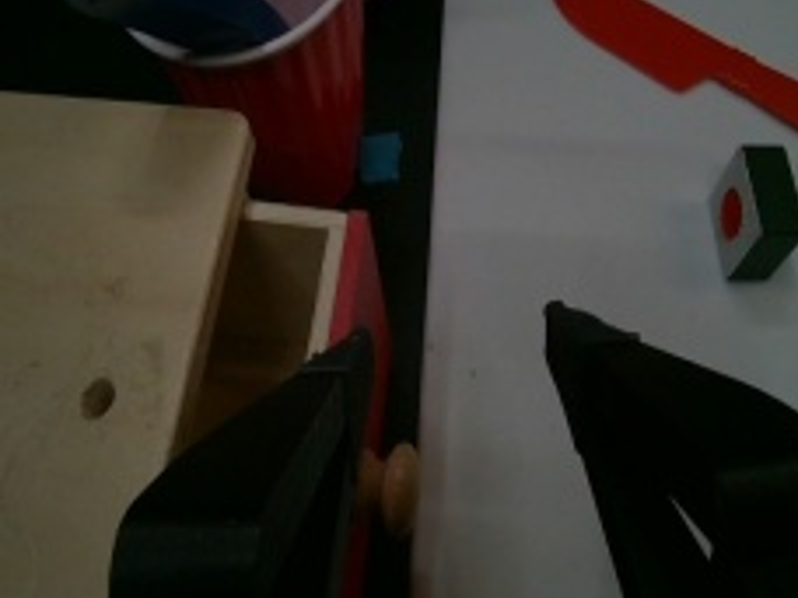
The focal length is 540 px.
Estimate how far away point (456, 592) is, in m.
0.195
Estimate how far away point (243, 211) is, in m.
0.158
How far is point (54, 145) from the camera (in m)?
0.154
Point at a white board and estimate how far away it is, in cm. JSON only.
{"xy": [579, 222], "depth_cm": 24.9}
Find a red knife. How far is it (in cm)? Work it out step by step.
Position in the image: (666, 40)
Opposite edges: (680, 91), (711, 36)
Size in pixels = sqrt((711 - 680)^2 + (91 - 36)^2) = 63 px
Physical size ≈ 3.2 cm
Depth = focal length * physical size / size in pixels = 540 * 3.2 / 63 = 27.4 cm
